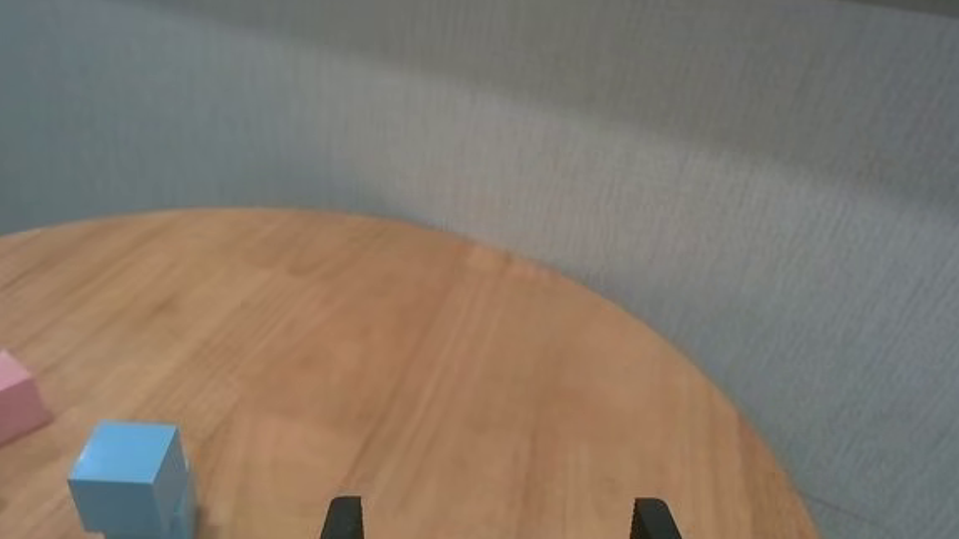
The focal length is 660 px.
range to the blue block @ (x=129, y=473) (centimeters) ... 23.5
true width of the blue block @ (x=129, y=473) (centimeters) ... 4.1
